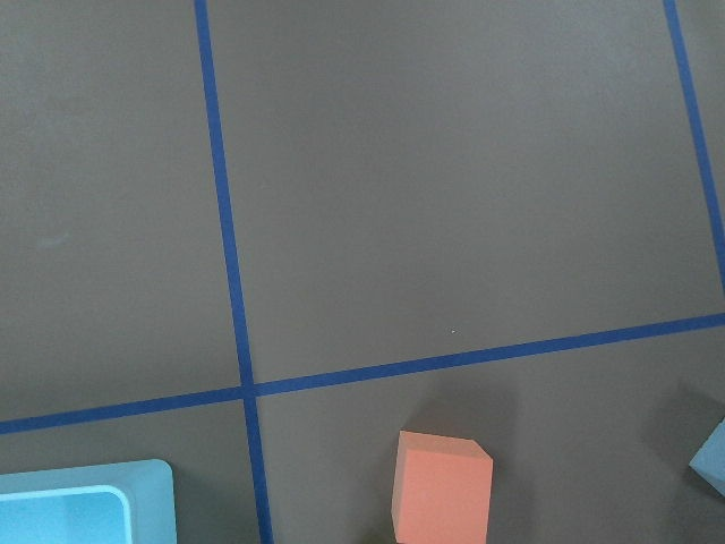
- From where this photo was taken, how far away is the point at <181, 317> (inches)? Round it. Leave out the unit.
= 17
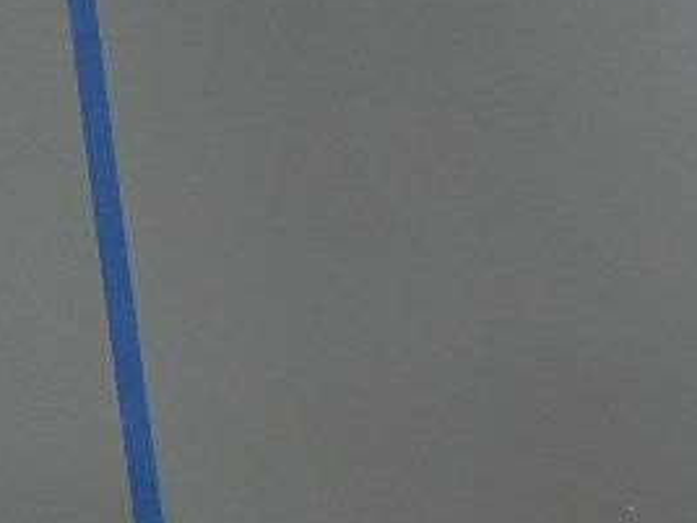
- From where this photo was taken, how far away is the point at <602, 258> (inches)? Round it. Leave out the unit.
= 17
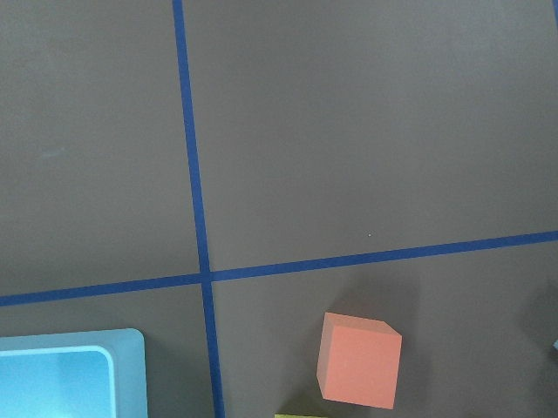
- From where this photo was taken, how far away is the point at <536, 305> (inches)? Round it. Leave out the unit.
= 16
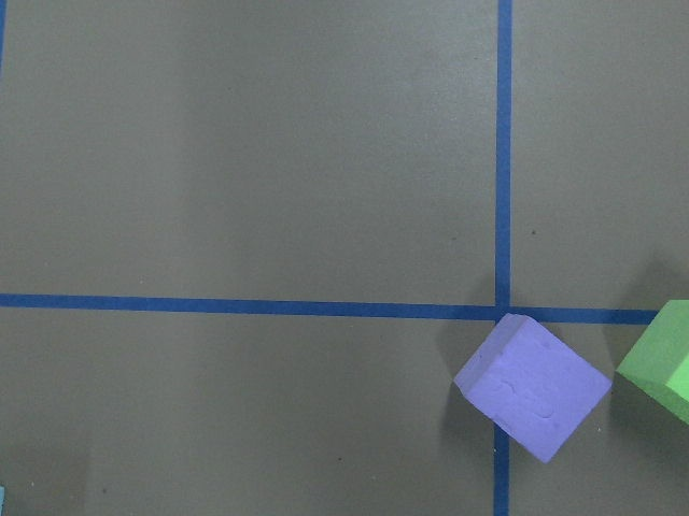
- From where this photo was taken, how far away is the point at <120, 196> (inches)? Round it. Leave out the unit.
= 15
